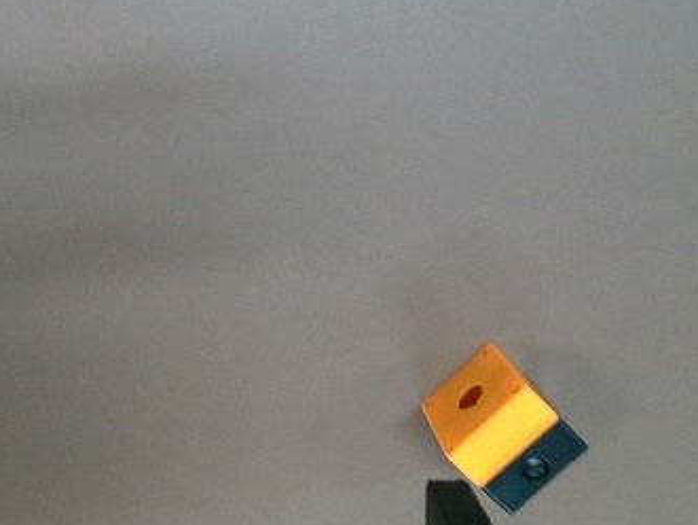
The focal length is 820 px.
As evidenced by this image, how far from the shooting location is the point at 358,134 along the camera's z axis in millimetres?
561

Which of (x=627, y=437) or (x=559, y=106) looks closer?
(x=559, y=106)

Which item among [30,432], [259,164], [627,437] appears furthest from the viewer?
[627,437]

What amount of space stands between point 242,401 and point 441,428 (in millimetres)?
144

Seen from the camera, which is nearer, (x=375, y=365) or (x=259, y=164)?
(x=259, y=164)

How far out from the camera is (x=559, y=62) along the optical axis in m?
0.57

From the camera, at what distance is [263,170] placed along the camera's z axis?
55.8cm

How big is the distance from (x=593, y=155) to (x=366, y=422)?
0.828 feet

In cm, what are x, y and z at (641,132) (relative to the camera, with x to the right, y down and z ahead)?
(20.1, -9.1, 59.0)

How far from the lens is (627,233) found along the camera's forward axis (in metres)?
0.61

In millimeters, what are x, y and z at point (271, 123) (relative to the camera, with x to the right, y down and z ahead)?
(-53, -94, 549)

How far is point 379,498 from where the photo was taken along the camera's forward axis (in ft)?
2.15

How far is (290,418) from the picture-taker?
0.62m

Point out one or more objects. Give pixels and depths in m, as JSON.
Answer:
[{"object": "orange block", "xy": [489, 411], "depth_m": 0.568}]

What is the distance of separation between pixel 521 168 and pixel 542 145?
0.84 inches

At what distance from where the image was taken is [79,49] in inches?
20.22

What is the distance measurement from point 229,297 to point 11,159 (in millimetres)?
179

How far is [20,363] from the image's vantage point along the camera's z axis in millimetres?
576
